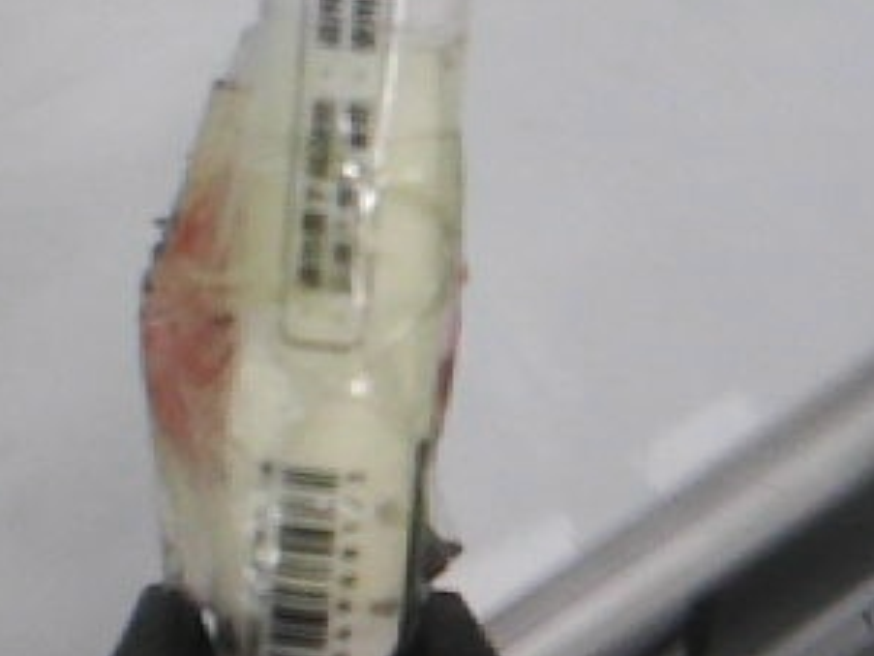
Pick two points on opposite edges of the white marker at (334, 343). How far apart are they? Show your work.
Physical span ≈ 2.4 cm
Endpoints: (142, 333), (458, 350)
Span in the image = √((458 − 142)² + (350 − 333)²) = 316 px
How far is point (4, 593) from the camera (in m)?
0.228
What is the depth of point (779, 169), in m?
0.258
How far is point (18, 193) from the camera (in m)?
0.211
